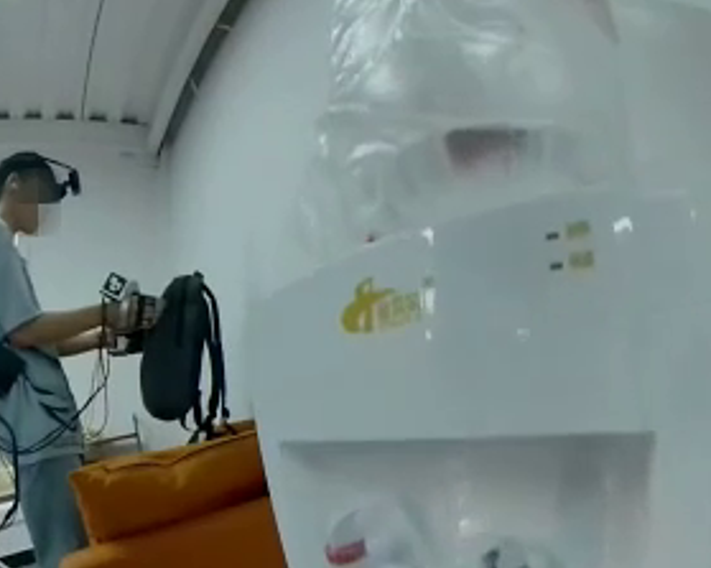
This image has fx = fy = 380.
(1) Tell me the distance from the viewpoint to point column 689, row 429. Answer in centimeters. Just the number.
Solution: 28.0
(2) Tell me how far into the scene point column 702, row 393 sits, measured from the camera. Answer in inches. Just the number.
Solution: 10.8
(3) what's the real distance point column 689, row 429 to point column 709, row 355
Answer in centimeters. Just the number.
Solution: 8.5
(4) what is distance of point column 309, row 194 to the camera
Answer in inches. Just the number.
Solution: 41.0
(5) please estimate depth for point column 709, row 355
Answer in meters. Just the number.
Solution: 0.278
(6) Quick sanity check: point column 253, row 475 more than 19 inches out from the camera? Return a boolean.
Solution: True
